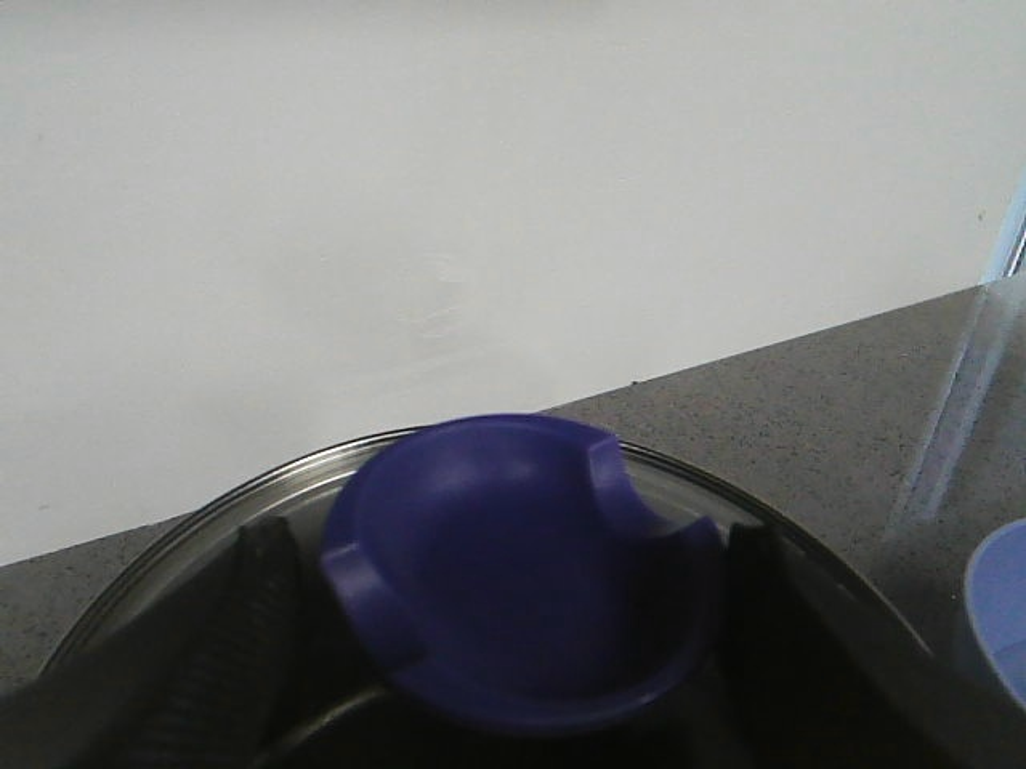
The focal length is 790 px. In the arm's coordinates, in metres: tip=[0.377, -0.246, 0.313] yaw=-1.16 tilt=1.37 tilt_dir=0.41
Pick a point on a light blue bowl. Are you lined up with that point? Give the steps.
Light blue bowl: pixel (996, 575)
Spot straight below the gripper: (510, 585)
Error right in the image ≈ 0.199 m
Error up in the image ≈ 0.136 m
Image right, in the arm's axes = (cos(yaw), sin(yaw)) = (cos(-1.16), sin(-1.16)) = (0.399, -0.917)
Image up, in the arm's axes = (-sin(yaw), cos(yaw)) = (0.917, 0.399)
Move = error right × image right + error up × image up = 0.199 × (0.399, -0.917) + 0.136 × (0.917, 0.399) = (0.204, -0.128) m
New position = tip + move = (0.377, -0.246) + (0.204, -0.128) = (0.581, -0.374) m
Length of the move = √(0.204² + (-0.128)²) = 0.241 m
Lined up (within 0.02 m)? 0.241 ≥ 0.02, so no
